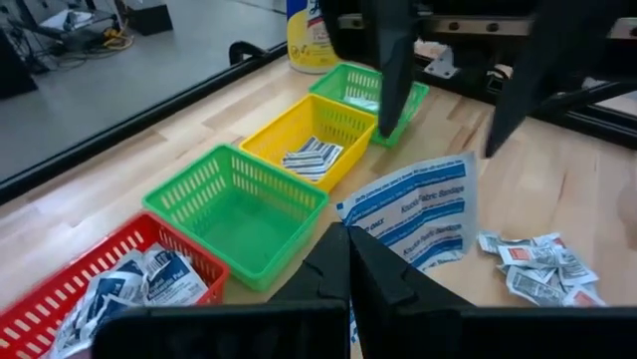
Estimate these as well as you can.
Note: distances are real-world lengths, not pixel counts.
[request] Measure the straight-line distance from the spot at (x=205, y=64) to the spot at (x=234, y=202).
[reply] 240 cm.
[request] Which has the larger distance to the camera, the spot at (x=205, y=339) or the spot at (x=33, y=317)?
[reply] The spot at (x=33, y=317).
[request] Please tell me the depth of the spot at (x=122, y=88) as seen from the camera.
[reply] 219 cm.
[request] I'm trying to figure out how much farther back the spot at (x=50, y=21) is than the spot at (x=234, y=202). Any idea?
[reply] 221 cm.
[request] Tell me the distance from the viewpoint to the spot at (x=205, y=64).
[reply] 245 cm.
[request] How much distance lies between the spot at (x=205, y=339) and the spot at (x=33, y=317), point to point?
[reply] 31 cm.
